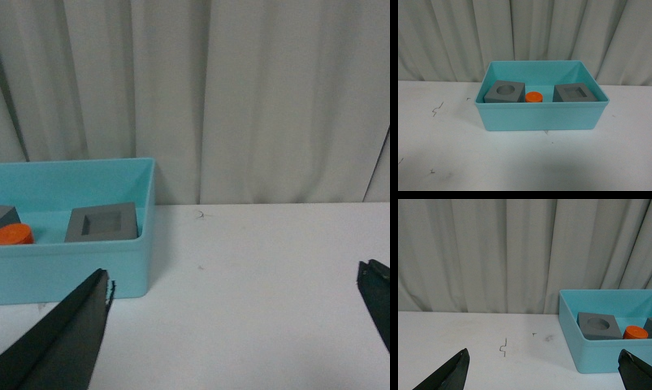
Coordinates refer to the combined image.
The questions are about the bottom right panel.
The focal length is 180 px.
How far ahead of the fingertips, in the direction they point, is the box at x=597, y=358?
20.4 centimetres
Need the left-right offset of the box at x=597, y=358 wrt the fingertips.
14.5 centimetres right
